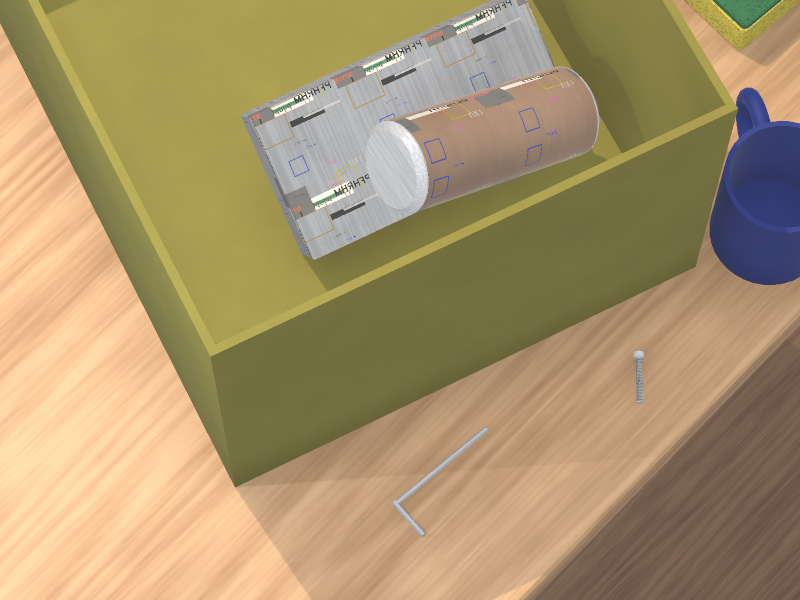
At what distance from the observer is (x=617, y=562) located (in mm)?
2503

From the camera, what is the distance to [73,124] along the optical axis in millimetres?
1524

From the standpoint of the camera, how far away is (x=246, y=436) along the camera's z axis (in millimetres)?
1514

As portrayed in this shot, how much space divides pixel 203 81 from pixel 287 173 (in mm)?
116

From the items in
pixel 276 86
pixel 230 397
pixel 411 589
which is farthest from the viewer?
pixel 276 86

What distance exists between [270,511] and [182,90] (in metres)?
0.269

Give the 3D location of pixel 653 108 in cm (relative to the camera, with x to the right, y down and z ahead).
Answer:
(14.2, -10.7, 155.3)

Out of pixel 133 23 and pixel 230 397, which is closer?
pixel 230 397

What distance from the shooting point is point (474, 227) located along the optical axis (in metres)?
1.404

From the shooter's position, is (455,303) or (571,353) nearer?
(455,303)

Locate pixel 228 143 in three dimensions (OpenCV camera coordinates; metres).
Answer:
(-0.102, -0.093, 1.658)

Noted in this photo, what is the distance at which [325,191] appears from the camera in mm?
1595

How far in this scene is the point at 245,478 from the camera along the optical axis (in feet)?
5.181

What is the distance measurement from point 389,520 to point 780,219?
0.966 feet

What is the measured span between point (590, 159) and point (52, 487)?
0.372 meters

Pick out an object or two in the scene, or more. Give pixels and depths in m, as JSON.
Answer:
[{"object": "mug", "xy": [763, 194], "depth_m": 1.645}, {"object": "can", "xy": [481, 139], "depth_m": 1.528}]

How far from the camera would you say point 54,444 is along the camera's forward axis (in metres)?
1.594

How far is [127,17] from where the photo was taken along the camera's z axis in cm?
168.8
